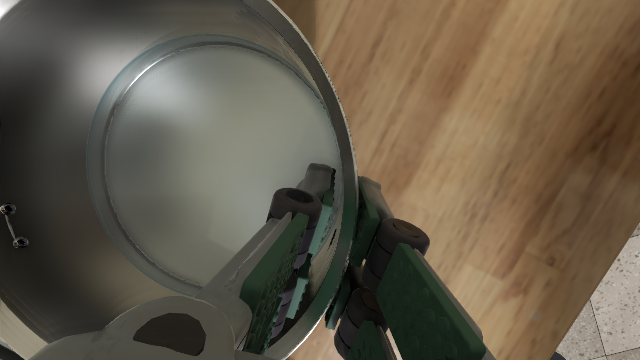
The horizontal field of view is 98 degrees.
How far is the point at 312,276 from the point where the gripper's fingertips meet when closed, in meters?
0.033

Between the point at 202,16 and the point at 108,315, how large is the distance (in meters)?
0.165

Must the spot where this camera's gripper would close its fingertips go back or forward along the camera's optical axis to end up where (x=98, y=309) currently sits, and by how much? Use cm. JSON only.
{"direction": "forward", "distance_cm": 2.3}

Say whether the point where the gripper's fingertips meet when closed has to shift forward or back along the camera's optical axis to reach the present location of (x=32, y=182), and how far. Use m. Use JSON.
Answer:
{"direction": "forward", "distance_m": 0.024}

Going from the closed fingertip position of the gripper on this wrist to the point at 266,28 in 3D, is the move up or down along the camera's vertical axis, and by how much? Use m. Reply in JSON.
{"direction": "up", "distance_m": 0.086}

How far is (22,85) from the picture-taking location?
133 millimetres

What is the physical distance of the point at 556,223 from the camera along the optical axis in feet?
0.864

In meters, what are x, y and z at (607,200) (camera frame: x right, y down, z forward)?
(0.265, 0.019, 0.258)

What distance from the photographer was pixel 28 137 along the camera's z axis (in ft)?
0.479

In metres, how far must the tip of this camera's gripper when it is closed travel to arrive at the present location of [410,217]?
0.169

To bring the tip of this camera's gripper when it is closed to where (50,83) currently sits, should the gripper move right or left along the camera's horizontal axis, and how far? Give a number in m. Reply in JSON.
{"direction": "left", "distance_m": 0.143}

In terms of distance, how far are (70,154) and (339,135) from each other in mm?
174

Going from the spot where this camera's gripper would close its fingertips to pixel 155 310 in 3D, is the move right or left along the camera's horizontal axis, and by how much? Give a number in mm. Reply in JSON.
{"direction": "left", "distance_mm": 26}

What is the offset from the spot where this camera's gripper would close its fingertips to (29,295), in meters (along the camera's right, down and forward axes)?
(-0.143, 0.031, 0.006)

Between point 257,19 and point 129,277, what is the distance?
0.172 meters

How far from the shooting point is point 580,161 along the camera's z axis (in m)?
0.256

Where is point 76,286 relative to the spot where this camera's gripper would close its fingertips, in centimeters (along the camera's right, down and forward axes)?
(-13.6, 3.4, 2.5)

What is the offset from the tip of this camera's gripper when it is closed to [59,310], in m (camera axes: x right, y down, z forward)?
(-0.133, 0.040, 0.011)

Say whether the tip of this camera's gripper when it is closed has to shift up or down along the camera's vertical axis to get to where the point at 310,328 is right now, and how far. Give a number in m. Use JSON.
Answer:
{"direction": "down", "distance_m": 0.032}

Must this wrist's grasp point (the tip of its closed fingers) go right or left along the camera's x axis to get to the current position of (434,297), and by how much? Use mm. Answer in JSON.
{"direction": "right", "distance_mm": 21}
